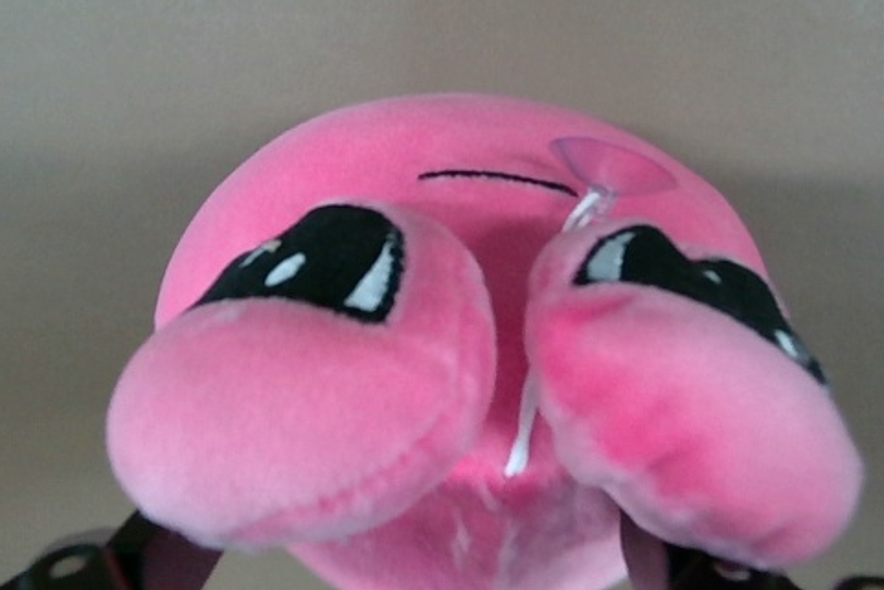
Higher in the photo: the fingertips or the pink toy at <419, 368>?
the pink toy at <419, 368>
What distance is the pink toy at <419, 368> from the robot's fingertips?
3.2 inches
